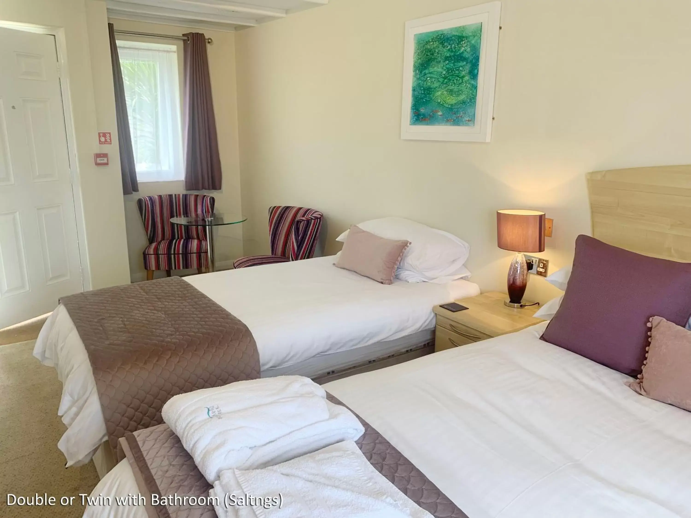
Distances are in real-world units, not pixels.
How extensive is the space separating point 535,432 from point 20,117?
3894mm

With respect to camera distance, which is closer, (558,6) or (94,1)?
(558,6)

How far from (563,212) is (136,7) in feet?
12.0

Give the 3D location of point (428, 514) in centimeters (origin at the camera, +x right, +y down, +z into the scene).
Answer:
(18, 56, 111)

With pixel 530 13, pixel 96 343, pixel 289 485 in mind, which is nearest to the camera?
pixel 289 485

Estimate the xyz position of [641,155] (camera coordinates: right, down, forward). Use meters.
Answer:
(1.28, -0.45, 2.21)

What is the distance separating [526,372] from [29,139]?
3.72 metres

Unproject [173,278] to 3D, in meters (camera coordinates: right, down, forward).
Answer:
(-1.02, 0.11, 3.02)

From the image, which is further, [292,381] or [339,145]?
[339,145]

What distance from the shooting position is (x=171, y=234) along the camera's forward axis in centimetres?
482

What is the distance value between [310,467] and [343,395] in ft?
1.70

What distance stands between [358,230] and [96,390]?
6.18 ft

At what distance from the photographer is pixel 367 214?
3.83 m

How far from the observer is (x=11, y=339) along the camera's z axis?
3607 mm

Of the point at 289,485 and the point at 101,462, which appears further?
the point at 101,462

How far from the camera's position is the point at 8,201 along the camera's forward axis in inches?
143

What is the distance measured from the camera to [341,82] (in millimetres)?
3857

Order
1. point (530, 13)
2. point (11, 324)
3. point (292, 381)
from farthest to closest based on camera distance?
point (11, 324), point (530, 13), point (292, 381)

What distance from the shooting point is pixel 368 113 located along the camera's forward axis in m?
3.67

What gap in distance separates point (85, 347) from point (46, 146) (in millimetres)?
2421

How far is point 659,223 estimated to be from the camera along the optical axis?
6.95 feet

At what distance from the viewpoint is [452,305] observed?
277cm

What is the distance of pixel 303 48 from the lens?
13.8ft
